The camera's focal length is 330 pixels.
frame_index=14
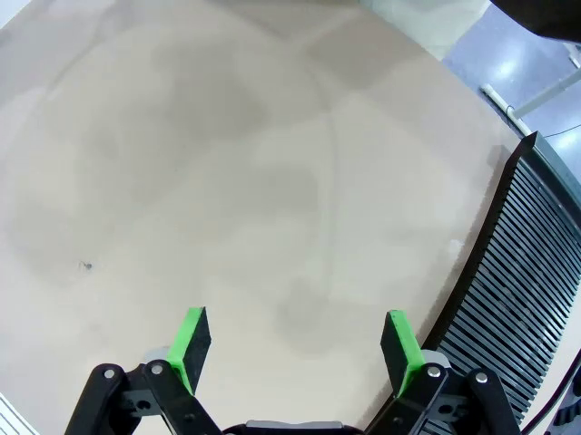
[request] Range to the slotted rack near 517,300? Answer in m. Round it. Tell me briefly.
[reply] Somewhere near 0.28 meters.
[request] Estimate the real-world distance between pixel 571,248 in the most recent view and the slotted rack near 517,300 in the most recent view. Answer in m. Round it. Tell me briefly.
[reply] approx 0.13 meters
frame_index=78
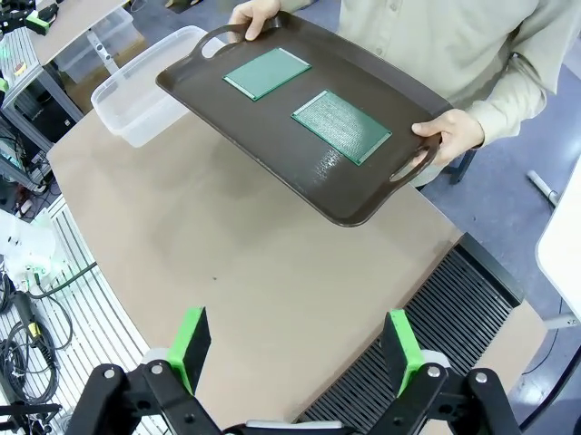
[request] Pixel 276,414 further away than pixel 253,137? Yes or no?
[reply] yes
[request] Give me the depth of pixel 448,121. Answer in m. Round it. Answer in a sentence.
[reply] That's 0.40 meters.
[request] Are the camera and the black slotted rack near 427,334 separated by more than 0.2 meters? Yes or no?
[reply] yes
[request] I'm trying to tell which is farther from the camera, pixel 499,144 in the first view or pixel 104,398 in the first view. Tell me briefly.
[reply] Pixel 499,144 in the first view, I'd say.
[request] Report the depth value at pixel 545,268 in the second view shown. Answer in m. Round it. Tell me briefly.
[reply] Somewhere near 0.56 meters.
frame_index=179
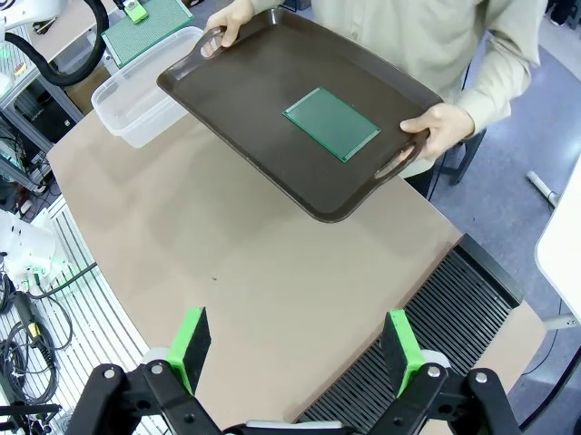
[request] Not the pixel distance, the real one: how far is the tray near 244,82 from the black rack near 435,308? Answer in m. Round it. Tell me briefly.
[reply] 0.52 meters
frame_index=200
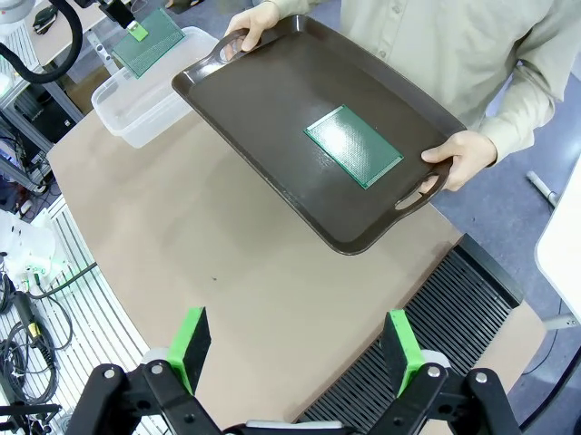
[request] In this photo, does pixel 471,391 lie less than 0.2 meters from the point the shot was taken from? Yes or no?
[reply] yes
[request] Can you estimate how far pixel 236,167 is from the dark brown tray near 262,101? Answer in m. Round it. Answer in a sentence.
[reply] The distance is about 0.21 meters.
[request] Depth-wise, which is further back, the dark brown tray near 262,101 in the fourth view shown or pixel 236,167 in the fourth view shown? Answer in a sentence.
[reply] Pixel 236,167 in the fourth view shown, it's more distant.
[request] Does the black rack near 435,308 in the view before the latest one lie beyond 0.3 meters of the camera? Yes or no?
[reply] yes
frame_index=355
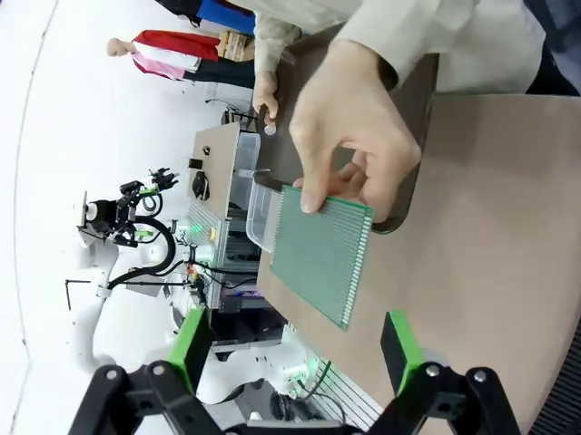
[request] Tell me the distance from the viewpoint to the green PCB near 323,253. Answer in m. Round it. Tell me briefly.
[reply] About 0.24 meters from the camera.
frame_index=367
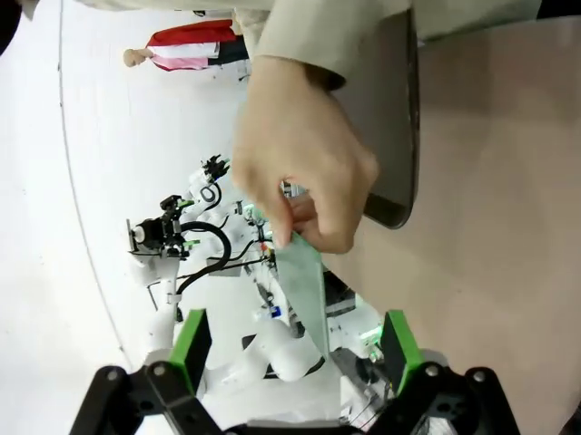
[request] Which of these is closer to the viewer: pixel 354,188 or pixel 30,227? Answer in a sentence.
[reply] It looks like pixel 354,188 is nearer.
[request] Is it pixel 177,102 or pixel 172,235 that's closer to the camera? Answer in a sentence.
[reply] Pixel 172,235 is the nearer one.
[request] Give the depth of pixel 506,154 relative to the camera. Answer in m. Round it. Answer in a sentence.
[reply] That's 0.36 meters.
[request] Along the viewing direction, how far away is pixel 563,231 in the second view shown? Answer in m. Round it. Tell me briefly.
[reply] 0.58 meters.
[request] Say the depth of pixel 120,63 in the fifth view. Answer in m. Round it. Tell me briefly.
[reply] Looks like 2.37 meters.
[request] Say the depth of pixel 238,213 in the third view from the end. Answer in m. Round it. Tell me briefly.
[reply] Around 0.64 meters.
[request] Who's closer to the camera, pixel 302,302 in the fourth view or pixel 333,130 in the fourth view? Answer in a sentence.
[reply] Pixel 333,130 in the fourth view is the nearer one.
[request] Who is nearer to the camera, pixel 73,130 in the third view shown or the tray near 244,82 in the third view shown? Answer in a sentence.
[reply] The tray near 244,82 in the third view shown is nearer the lens.
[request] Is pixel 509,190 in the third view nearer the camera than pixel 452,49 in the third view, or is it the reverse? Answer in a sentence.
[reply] The closer one is pixel 452,49 in the third view.
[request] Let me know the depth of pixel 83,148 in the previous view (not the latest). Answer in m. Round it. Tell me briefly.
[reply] 2.39 meters or so.
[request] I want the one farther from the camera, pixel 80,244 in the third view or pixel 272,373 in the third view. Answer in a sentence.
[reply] Pixel 80,244 in the third view is the more distant one.
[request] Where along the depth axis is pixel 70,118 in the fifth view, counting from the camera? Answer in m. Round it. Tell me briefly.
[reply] Depth: 2.27 meters.
